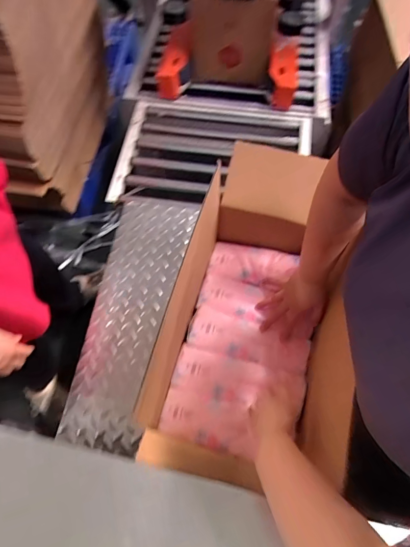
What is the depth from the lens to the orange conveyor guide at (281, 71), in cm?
128.2
